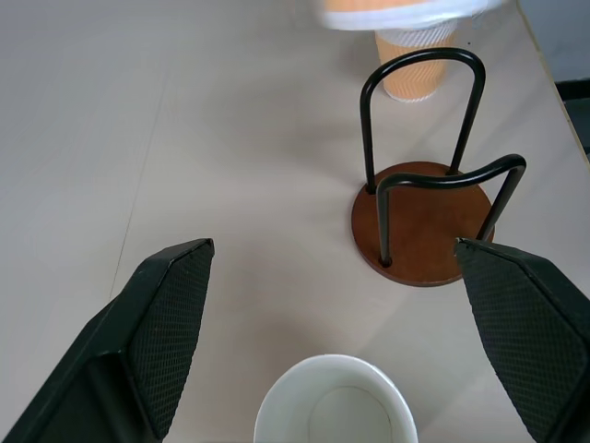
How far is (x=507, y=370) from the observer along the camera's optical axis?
0.256 ft

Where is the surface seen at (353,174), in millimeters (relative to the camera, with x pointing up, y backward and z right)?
(42, -318, 50)

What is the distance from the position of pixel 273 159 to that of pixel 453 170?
158 millimetres

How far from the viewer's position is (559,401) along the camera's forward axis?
0.063 meters

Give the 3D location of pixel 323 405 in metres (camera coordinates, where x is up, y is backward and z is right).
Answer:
(-0.124, -0.246, 0.019)

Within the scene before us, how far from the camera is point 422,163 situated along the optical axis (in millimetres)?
304

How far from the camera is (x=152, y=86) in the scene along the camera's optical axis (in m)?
0.433

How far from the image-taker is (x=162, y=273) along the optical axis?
0.073 meters

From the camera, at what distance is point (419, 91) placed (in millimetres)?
330

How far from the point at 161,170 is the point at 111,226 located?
0.246 ft

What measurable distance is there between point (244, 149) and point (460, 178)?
239 mm

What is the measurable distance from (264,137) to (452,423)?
0.280m

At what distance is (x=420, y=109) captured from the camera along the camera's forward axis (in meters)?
0.334

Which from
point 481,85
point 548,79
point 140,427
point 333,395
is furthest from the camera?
point 548,79

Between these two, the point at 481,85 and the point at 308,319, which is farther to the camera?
the point at 308,319

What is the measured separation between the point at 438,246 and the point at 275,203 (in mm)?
140

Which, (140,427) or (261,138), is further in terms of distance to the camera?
(261,138)

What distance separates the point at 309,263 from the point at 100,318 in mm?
233

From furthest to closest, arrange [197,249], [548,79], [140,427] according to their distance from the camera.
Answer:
[548,79] → [197,249] → [140,427]

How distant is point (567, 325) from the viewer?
0.201ft

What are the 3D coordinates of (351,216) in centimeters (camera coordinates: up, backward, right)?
(0.5, -29.5, 4.5)

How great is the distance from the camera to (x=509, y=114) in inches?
12.33
